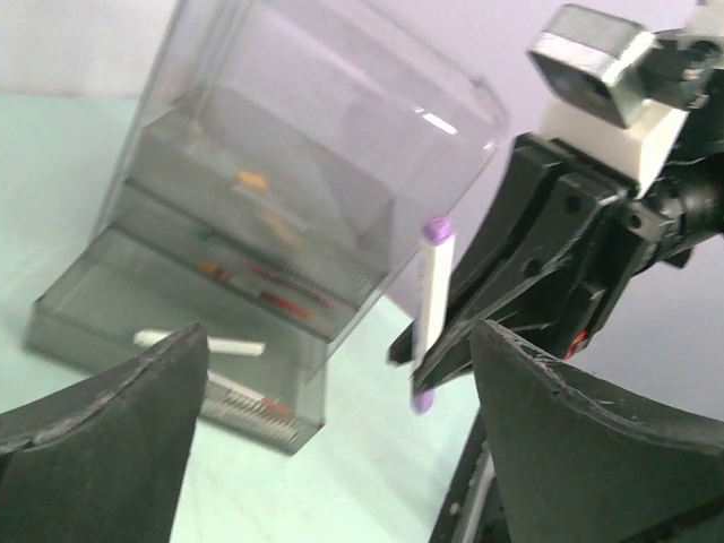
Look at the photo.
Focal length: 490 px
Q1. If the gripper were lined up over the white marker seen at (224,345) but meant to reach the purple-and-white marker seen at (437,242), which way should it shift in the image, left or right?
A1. right

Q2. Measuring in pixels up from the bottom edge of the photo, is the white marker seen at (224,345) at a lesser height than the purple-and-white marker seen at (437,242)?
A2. yes

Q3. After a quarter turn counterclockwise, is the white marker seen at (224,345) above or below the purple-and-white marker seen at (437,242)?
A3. below

